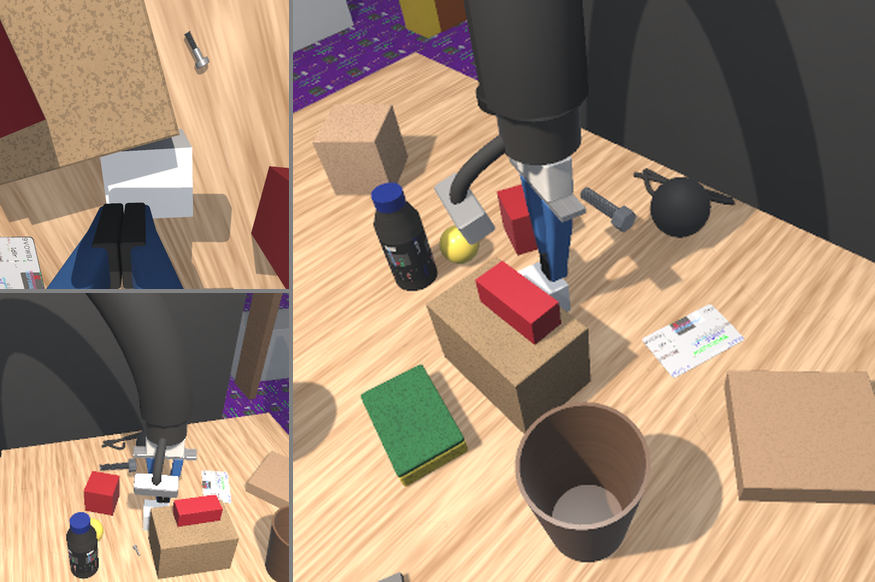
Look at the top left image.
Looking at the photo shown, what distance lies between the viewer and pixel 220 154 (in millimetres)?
148

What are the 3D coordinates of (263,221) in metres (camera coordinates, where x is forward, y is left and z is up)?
(0.150, -0.079, -0.051)

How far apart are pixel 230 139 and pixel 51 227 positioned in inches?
5.62

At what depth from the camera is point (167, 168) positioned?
11.0 cm

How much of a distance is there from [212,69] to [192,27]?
26 mm

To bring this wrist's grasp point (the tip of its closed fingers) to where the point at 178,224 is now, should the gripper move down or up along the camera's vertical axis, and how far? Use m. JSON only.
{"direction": "down", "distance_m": 0.022}

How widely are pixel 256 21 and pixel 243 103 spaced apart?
4.5cm

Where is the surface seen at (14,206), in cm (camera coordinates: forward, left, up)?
(16.5, 9.5, -4.6)

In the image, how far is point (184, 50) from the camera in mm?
130

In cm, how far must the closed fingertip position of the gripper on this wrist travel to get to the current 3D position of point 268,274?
14.2

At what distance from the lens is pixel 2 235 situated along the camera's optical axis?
0.173m

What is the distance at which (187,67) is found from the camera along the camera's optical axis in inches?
5.24

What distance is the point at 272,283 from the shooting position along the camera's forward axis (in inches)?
6.99

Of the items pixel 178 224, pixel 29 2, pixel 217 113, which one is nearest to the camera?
pixel 29 2

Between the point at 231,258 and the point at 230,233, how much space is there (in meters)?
0.023

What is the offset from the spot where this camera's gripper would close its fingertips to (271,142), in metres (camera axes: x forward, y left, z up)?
(0.040, -0.090, 0.037)

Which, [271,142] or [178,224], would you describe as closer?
[271,142]

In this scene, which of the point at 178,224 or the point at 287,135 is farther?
the point at 178,224

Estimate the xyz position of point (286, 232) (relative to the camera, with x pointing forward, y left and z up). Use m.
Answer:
(0.126, -0.079, -0.049)

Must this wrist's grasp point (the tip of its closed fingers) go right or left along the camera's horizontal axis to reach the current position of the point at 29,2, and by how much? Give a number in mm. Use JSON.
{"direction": "left", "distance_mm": 18}

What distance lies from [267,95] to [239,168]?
4.9cm

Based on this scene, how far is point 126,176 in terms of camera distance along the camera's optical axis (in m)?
0.112

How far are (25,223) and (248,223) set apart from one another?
163 mm

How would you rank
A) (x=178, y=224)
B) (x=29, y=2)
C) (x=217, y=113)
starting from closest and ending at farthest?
(x=29, y=2)
(x=217, y=113)
(x=178, y=224)

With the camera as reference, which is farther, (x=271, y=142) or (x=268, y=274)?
(x=268, y=274)

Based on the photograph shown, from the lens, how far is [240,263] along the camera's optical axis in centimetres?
17.3

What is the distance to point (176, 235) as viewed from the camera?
0.549ft
